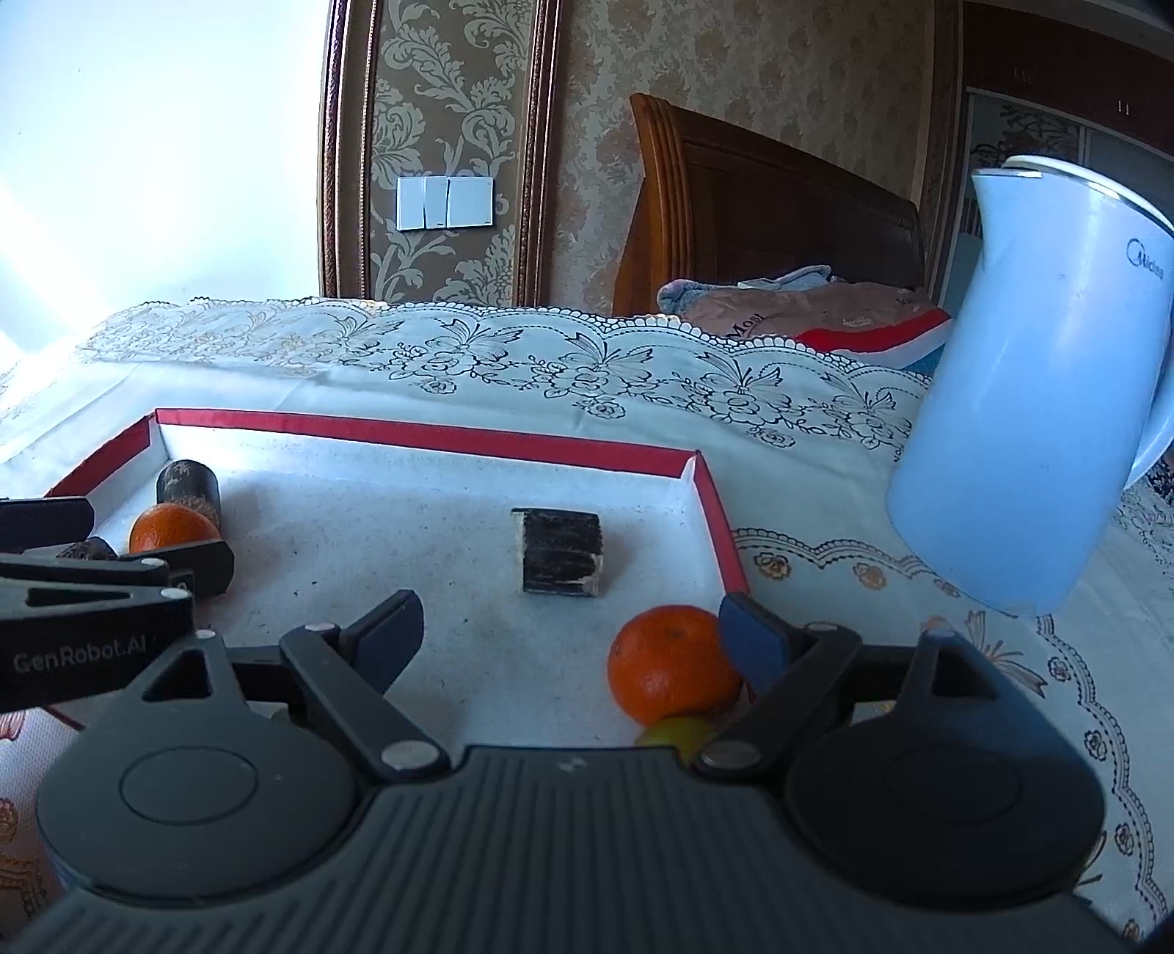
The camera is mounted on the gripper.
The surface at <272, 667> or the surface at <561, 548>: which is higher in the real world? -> The surface at <272, 667> is higher.
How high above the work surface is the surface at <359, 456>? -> It's 1.7 centimetres up.
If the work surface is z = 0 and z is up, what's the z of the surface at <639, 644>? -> Its height is 2.9 centimetres.
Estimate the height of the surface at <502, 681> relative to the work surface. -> Its height is 0.0 centimetres.
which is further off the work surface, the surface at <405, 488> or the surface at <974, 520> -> The surface at <974, 520> is higher.
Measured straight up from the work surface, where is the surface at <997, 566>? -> It's 2.0 centimetres up.
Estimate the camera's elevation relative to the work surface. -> It's 16.0 centimetres up.
